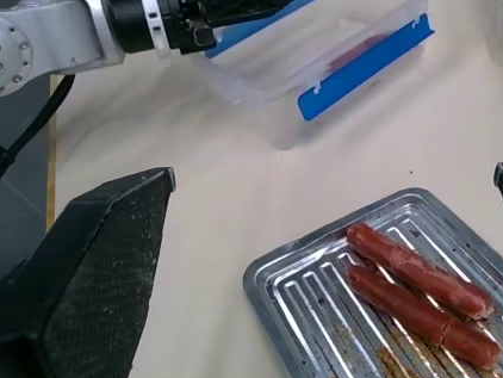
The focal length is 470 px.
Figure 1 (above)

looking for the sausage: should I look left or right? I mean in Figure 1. right
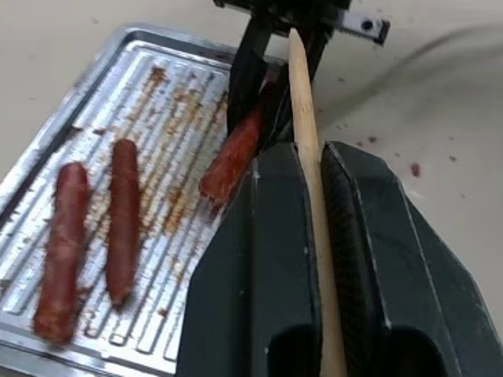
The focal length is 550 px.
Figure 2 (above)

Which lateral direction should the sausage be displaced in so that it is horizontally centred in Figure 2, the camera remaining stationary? right
